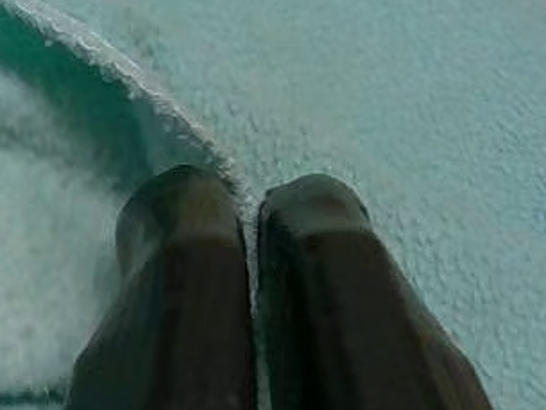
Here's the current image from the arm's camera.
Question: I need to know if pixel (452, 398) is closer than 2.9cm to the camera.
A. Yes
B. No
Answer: B

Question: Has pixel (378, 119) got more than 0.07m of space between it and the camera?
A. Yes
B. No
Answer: A

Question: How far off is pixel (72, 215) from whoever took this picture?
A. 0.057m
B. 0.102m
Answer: B

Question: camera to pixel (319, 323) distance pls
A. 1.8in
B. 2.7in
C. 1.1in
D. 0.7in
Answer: B

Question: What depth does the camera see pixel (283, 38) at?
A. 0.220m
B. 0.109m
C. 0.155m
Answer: C

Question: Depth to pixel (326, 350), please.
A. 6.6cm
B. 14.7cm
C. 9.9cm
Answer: A

